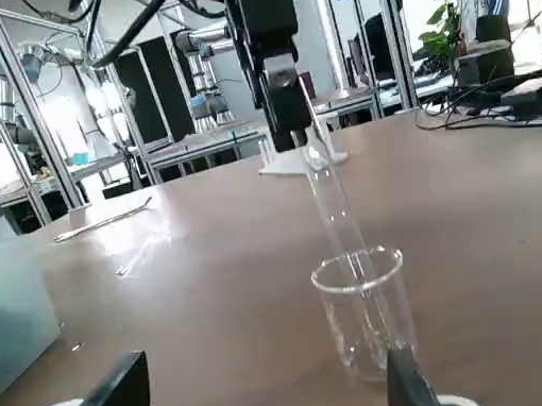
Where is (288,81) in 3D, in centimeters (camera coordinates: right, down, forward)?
(1.1, -7.8, 26.5)

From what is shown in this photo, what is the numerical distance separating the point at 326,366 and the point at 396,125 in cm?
94.9

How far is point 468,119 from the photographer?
843 mm

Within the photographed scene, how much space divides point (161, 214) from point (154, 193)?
34.8 centimetres

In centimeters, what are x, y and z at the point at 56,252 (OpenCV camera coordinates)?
(-41.0, 9.6, 80.5)

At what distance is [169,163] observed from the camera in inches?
82.79

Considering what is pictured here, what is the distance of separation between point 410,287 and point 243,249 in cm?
24.0

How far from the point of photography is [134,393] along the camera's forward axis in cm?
13.1

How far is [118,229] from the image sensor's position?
84.8 cm

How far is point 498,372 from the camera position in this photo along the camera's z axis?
0.189 meters

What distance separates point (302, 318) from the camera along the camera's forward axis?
295 mm

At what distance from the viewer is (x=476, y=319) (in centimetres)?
23.3

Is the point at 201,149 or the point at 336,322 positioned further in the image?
the point at 201,149

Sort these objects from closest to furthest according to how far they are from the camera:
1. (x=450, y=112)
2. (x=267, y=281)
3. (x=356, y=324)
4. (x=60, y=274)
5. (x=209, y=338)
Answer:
(x=356, y=324)
(x=209, y=338)
(x=267, y=281)
(x=60, y=274)
(x=450, y=112)

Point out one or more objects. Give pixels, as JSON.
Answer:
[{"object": "beaker", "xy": [360, 305]}]

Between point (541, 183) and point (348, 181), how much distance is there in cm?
29.8

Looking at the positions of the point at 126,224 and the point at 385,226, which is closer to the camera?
the point at 385,226

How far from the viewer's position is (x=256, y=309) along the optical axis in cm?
33.0
